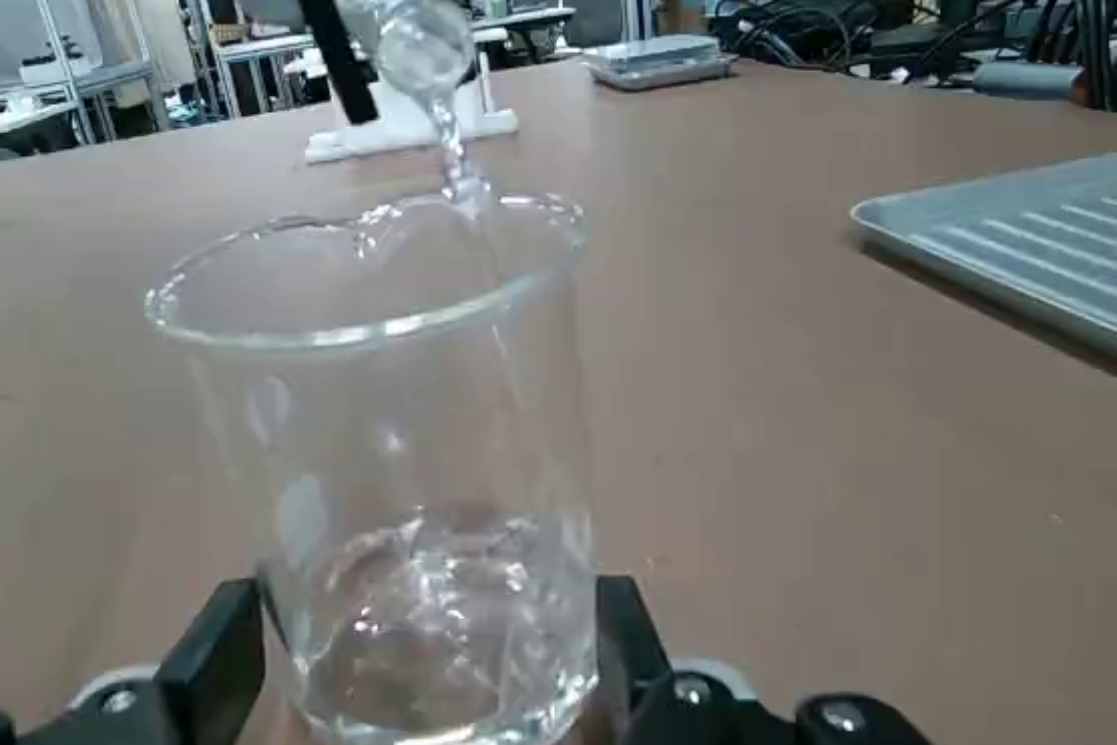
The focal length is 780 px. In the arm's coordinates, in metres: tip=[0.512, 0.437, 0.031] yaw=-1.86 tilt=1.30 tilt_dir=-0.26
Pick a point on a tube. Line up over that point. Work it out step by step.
Tube: pixel (404, 31)
Going straight down, the gripper lands at: (434, 596)
Error right in the picture ≈ 0.002 m
Error up in the picture ≈ 0.127 m
Picture right, in the arm's axes = (cos(yaw), sin(yaw)) = (cos(-1.86), sin(-1.86)) = (-0.285, -0.958)
Picture up, in the arm's axes = (-sin(yaw), cos(yaw)) = (0.958, -0.285)
Move = error right * picture right + error up * picture up = 0.002 * (-0.285, -0.958) + 0.127 * (0.958, -0.285) = (0.121, -0.038) m
Target = tip + move = (0.512, 0.437) + (0.121, -0.038) = (0.633, 0.399) m
Length of the move = sqrt(0.121^2 + (-0.038)^2) = 0.127 m
Lined up before the move (within 0.02 m)? 0.127 >= 0.02, so no
